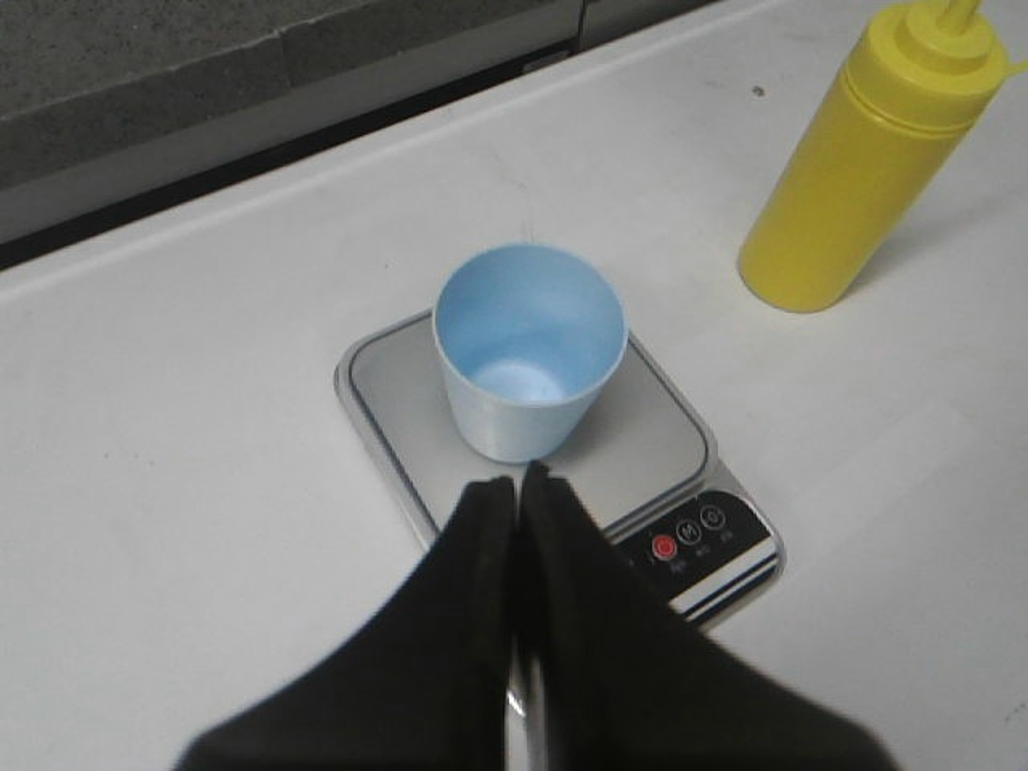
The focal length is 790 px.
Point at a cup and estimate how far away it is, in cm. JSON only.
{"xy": [530, 330], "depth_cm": 35.0}
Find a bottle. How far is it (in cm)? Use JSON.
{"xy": [926, 65], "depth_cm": 32.2}
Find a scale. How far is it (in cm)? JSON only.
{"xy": [640, 461], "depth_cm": 36.6}
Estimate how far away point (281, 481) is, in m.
0.383
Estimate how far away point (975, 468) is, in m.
0.412
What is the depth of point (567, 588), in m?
0.085
